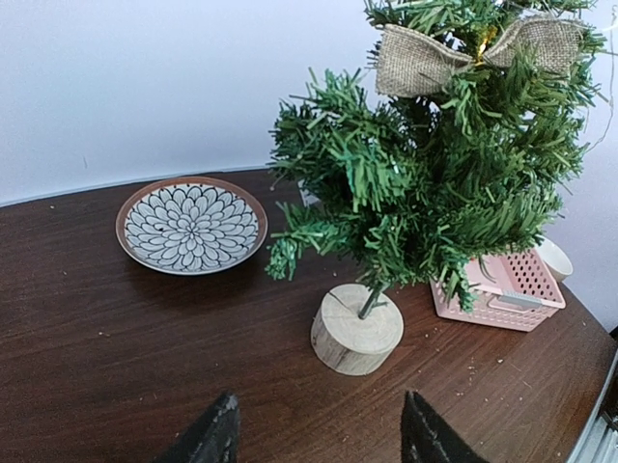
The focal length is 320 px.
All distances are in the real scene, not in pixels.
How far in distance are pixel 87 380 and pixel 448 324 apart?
45.1 cm

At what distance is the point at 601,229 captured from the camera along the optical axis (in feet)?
1.79

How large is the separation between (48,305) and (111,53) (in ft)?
1.21

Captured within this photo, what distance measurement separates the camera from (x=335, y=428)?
0.28 meters

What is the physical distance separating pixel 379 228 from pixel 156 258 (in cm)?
31.5

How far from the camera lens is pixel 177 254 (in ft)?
1.29

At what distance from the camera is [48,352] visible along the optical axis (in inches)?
9.78

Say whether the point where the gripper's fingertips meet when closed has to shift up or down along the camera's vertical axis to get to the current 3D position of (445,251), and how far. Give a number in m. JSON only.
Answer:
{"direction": "up", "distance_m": 0.048}

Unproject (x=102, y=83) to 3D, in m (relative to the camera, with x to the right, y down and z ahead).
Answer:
(-0.333, -0.246, 0.387)

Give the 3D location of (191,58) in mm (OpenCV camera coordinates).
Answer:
(-204, -297, 442)

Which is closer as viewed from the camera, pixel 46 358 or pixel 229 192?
pixel 46 358

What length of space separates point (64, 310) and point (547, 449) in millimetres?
622

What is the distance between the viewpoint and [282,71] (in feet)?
1.77

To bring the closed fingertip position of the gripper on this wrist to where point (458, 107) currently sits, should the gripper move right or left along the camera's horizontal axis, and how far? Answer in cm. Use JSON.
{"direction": "right", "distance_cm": 5.8}

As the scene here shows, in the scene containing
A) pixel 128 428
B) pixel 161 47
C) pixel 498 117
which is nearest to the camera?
pixel 498 117

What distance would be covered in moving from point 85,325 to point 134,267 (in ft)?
0.34

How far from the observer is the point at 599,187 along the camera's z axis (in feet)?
1.75

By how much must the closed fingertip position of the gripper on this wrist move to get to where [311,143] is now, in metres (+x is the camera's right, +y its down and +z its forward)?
(-0.004, -0.104, 0.070)

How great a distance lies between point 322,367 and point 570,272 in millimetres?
533

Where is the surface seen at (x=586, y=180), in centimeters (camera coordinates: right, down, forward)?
(61.6, -13.9, 55.9)

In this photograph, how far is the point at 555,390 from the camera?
0.36 metres

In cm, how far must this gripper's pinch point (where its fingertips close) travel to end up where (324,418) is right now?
23.1

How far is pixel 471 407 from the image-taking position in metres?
0.33

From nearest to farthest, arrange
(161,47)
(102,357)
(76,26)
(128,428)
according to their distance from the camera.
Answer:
(128,428) → (102,357) → (76,26) → (161,47)

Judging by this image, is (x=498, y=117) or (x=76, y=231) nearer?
(x=498, y=117)

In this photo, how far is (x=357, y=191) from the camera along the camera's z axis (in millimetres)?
137

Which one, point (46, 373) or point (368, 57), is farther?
point (368, 57)
